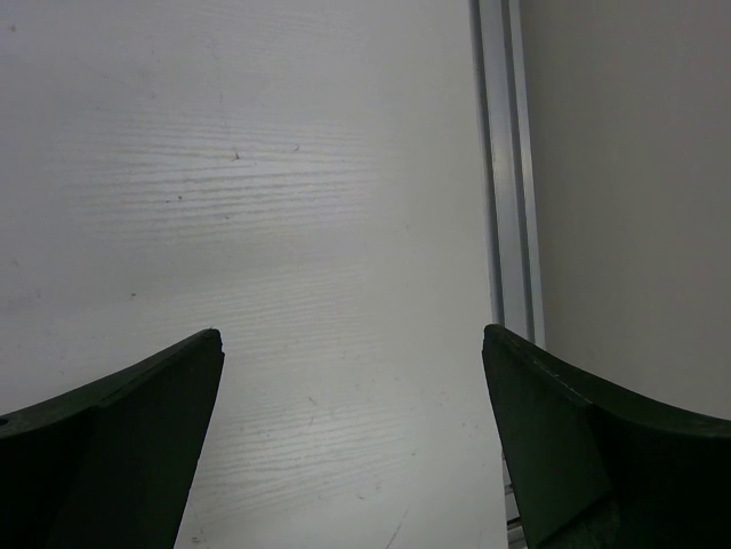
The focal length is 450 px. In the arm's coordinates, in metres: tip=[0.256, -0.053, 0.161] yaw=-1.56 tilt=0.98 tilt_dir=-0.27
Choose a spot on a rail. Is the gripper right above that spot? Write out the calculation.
Rail: at (503, 172)
Spot straight below the gripper: (275, 320)
Offset right in the picture: about 0.181 m
Offset up in the picture: about 0.112 m
Picture right, in the arm's axes = (cos(yaw), sin(yaw)) = (cos(-1.56), sin(-1.56)) = (0.011, -1.000)
Picture up, in the arm's axes = (-sin(yaw), cos(yaw)) = (1.000, 0.011)
Move = offset right * picture right + offset up * picture up = 0.181 * (0.011, -1.000) + 0.112 * (1.000, 0.011) = (0.114, -0.180) m
Target = tip + move = (0.256, -0.053) + (0.114, -0.180) = (0.370, -0.233) m
Distance to move = sqrt(0.114^2 + (-0.180)^2) = 0.213 m
Lined up (within 0.02 m)? 0.213 >= 0.02, so no
